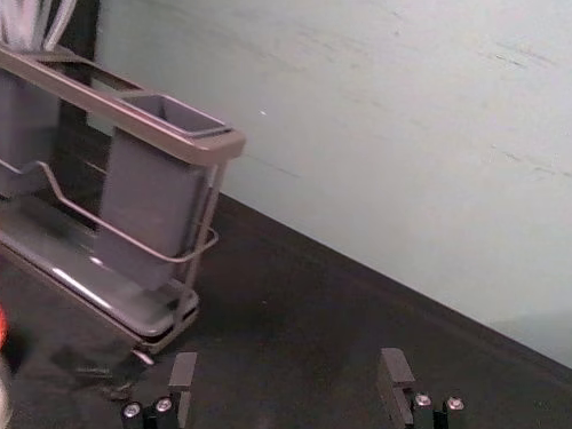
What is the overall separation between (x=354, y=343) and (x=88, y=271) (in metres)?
0.239

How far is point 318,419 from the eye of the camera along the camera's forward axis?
334 millimetres

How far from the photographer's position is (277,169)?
0.883 meters

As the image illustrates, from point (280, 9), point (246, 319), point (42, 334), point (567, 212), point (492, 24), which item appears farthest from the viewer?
point (280, 9)

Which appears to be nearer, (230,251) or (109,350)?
(109,350)

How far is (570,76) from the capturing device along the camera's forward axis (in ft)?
2.194

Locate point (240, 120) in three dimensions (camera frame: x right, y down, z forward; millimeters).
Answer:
(-89, -184, 876)

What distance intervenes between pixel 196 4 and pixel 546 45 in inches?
23.32

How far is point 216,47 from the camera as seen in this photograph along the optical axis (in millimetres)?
844

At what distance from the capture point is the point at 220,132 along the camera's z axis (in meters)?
0.283

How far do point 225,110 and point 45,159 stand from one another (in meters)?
0.548

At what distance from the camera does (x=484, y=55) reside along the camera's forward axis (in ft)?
2.285

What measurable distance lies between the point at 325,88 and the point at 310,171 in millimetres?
155

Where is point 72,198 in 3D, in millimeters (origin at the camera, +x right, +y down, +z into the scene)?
(-228, -17, 466)

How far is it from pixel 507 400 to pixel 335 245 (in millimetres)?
493

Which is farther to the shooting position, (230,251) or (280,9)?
(280,9)

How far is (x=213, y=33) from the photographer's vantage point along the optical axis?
0.838 metres

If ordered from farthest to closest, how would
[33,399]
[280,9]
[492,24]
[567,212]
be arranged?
[280,9], [567,212], [492,24], [33,399]

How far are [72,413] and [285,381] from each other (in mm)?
155

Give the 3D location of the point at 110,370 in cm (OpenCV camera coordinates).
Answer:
(-11.8, 10.4, 29.7)

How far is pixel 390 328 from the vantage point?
0.451m

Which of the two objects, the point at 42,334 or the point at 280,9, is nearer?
the point at 42,334

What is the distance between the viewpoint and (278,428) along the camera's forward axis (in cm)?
31.5
